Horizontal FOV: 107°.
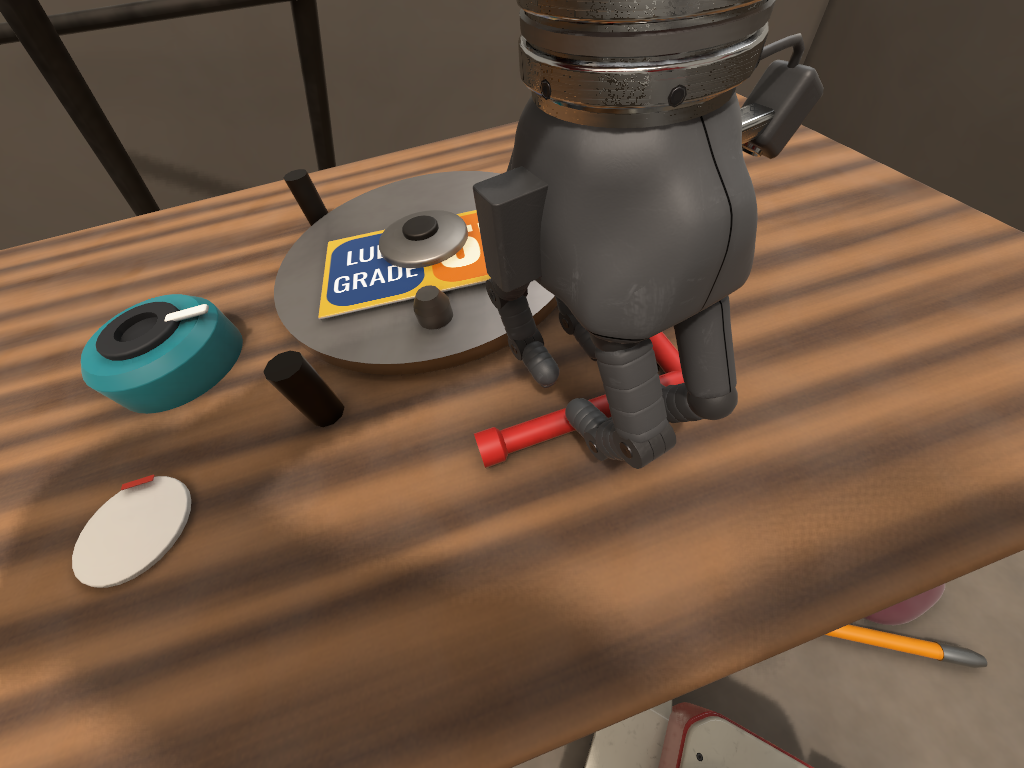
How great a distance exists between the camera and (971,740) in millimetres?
667

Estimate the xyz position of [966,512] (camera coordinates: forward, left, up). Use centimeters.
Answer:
(17.9, -21.3, -6.0)

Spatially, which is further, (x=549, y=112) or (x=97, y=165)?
(x=97, y=165)

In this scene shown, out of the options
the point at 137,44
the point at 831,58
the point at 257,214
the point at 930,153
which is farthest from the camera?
the point at 831,58

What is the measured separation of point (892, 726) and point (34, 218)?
276.4 centimetres

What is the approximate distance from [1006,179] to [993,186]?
0.113 feet

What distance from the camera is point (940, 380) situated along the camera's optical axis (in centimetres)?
22.0

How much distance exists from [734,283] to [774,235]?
0.253 meters

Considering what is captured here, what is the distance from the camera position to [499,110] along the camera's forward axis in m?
1.554

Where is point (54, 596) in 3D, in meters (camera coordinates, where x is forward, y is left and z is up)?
(0.200, 0.239, -0.111)

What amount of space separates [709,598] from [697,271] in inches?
5.80

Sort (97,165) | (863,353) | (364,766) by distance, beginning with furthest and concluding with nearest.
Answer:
(97,165) → (863,353) → (364,766)

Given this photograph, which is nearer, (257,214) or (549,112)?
(549,112)

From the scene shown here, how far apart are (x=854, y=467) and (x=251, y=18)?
1.793 metres

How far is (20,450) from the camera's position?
25.9 centimetres

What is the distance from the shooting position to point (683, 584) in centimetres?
17.4

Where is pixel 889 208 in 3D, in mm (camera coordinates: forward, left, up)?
(314, -310, 144)

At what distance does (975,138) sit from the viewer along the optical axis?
133.3 centimetres

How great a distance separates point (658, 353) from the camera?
0.239m

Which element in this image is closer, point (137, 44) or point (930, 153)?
point (137, 44)

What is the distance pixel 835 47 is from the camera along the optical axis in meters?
1.647

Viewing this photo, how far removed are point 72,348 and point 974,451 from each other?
2.020 ft

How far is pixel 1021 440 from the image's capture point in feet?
0.642
